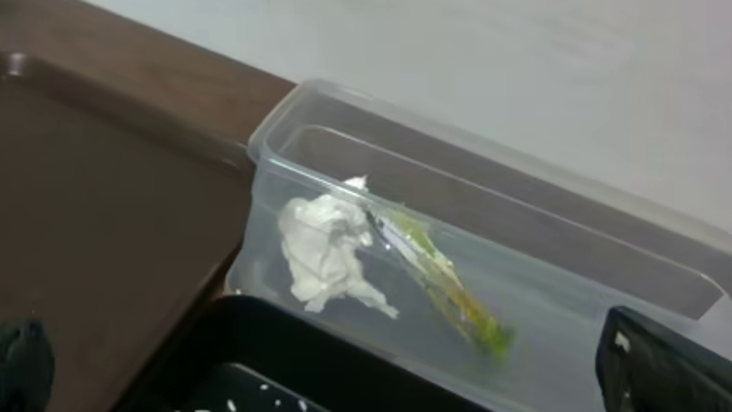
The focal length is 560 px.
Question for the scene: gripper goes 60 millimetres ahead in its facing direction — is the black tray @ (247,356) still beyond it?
yes

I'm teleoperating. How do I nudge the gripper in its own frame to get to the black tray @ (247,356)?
Shift 3.5 centimetres left, 14.4 centimetres down and 14.8 centimetres forward.

